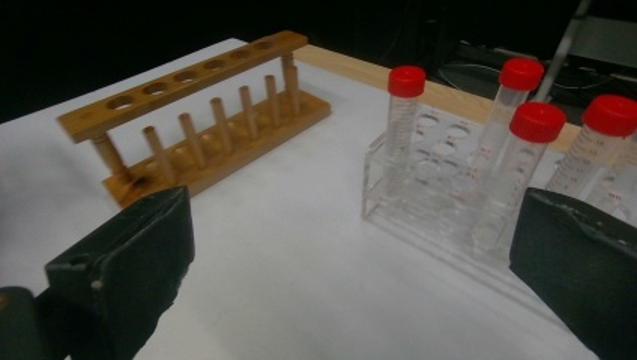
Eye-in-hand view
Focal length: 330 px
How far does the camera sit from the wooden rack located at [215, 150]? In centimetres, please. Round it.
33 centimetres, roughly.
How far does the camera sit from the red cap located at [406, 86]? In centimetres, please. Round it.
18 centimetres, roughly.
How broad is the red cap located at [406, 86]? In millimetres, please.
19 millimetres, roughly.
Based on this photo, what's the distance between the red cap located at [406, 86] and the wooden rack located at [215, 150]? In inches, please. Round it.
About 8 inches.
